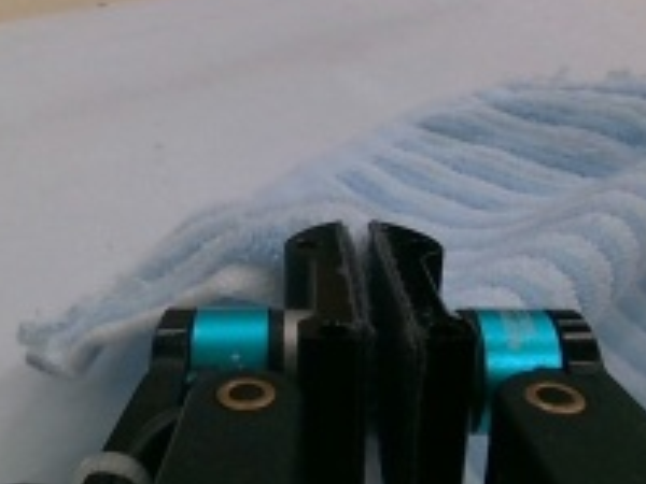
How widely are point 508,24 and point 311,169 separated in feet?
0.687

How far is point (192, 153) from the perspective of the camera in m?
0.246

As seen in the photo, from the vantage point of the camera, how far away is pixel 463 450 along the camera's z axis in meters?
0.079

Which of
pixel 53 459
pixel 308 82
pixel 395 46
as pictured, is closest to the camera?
pixel 53 459

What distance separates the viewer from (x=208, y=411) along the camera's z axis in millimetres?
67

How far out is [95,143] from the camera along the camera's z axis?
0.236 m

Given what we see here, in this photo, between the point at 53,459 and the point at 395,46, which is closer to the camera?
the point at 53,459

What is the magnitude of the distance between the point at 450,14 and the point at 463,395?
0.343 meters

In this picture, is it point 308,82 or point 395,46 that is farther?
point 395,46

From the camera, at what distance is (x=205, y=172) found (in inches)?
9.44

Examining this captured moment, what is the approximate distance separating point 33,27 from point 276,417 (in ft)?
0.845

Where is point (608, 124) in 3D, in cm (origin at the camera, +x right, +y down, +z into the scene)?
(9.7, -4.0, 24.5)

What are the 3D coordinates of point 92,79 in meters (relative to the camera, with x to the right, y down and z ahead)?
(-0.087, -0.061, 0.261)

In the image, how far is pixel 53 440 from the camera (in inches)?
6.22

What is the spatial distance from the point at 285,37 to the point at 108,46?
0.272 feet

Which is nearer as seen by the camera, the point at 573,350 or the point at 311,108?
the point at 573,350

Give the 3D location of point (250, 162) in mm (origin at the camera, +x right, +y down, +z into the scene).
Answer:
(-26, -28, 250)

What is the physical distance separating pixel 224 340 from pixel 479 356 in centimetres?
2.9

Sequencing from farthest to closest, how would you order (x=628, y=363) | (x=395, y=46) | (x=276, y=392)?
1. (x=395, y=46)
2. (x=628, y=363)
3. (x=276, y=392)

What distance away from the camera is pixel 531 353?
0.081 meters

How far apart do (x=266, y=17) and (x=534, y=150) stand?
0.493 feet

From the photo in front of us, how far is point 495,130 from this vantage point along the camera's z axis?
9.81 inches

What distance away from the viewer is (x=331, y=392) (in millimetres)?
79
